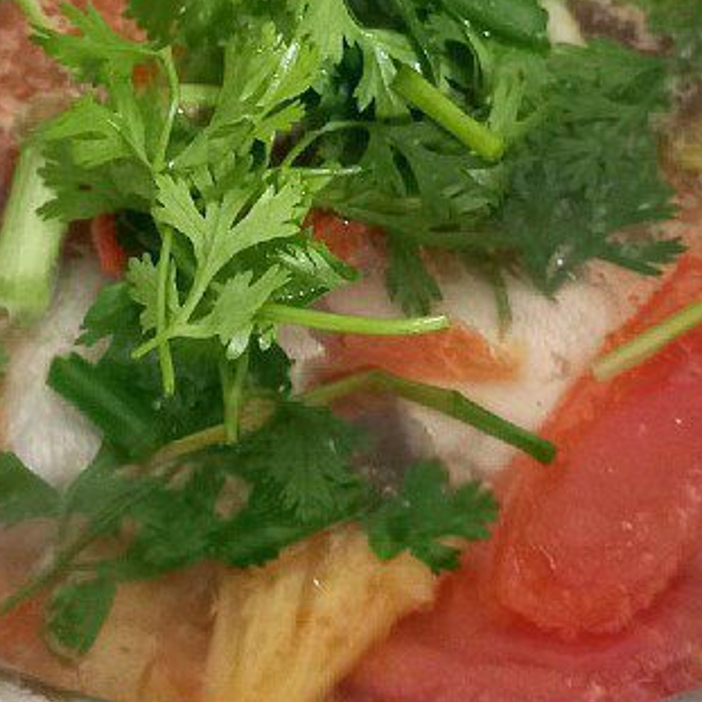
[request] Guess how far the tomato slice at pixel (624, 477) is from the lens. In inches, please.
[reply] ~13.9 in.
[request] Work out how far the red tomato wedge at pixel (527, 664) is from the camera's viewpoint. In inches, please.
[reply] ~13.4 in.
